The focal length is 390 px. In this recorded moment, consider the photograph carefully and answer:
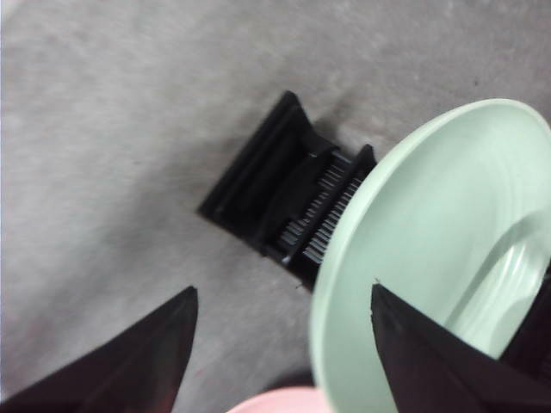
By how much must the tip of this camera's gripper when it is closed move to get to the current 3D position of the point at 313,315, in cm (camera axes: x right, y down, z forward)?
(1.3, 2.0, 5.0)

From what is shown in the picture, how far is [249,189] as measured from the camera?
30.0cm

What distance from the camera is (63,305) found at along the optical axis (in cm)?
38.6

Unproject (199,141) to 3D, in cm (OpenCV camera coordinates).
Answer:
(-8.5, -6.5, 39.6)

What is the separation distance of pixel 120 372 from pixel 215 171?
315 millimetres

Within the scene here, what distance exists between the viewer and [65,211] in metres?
0.416

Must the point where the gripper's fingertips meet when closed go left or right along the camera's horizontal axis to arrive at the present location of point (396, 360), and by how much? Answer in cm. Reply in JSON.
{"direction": "right", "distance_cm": 2.8}

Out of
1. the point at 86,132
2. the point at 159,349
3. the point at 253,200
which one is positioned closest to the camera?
the point at 159,349

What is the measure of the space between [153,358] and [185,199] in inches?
11.96

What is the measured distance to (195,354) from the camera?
33.8 centimetres

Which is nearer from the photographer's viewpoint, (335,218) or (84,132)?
(335,218)

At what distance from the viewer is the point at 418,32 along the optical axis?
366 mm

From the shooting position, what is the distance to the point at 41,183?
1.423 feet

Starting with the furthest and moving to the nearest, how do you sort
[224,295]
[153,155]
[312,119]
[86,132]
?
1. [86,132]
2. [153,155]
3. [312,119]
4. [224,295]

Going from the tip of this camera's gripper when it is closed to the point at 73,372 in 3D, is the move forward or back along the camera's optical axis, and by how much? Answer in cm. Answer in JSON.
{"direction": "back", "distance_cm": 4.7}

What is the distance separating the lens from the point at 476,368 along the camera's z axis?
7.4cm

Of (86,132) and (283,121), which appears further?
(86,132)

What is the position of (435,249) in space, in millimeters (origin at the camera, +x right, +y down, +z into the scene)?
(93, 27, 237)

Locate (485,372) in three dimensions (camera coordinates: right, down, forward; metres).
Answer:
(0.038, 0.031, 0.073)

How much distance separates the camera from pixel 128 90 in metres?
0.437

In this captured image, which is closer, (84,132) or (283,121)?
(283,121)

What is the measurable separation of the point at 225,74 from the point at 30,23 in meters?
0.310

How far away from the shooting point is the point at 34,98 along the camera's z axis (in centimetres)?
47.0

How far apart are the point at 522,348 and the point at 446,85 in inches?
8.64

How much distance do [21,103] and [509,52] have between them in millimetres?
533

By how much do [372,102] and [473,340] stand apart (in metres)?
0.214

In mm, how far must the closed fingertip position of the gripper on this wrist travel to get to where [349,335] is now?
93
